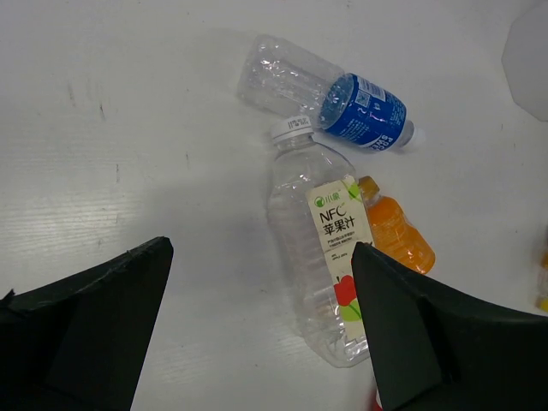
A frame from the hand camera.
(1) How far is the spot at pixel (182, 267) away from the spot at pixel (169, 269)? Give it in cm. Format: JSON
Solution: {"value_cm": 17.9}
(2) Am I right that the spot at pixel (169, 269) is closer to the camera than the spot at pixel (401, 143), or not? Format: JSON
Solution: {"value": true}
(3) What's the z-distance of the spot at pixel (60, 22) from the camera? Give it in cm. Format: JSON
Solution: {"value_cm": 28.9}
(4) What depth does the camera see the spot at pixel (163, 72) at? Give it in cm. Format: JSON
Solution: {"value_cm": 31.7}
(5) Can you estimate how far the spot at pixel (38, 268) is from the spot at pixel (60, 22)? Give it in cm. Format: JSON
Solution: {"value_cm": 21.2}
